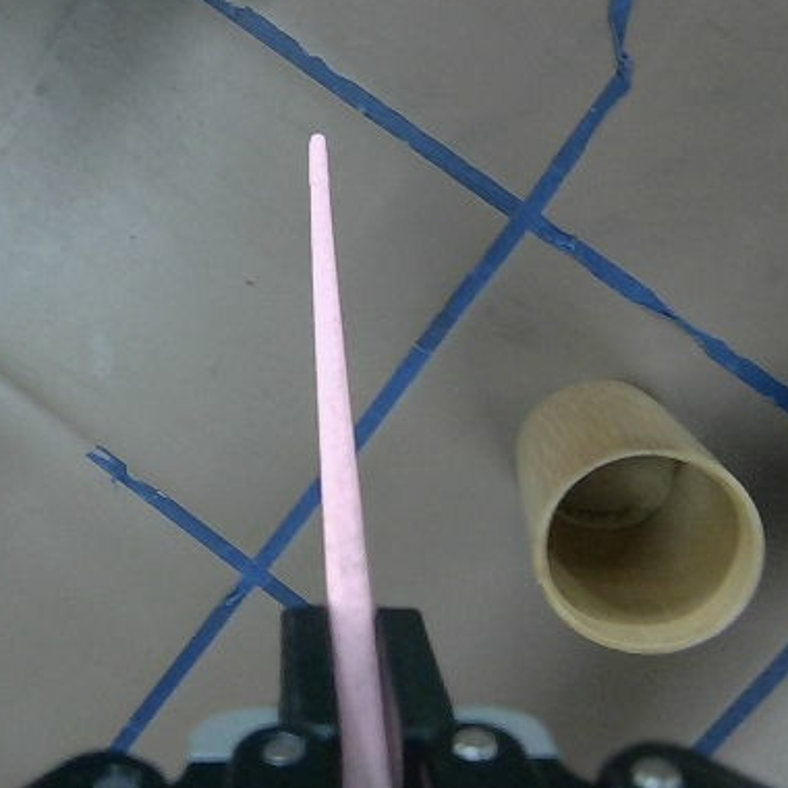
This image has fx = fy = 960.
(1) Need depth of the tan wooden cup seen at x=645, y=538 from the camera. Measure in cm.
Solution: Around 45 centimetres.
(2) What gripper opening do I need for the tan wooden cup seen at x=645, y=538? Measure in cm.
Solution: Something like 8 centimetres.
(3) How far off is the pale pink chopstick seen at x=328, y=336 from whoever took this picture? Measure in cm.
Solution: Roughly 24 centimetres from the viewpoint.
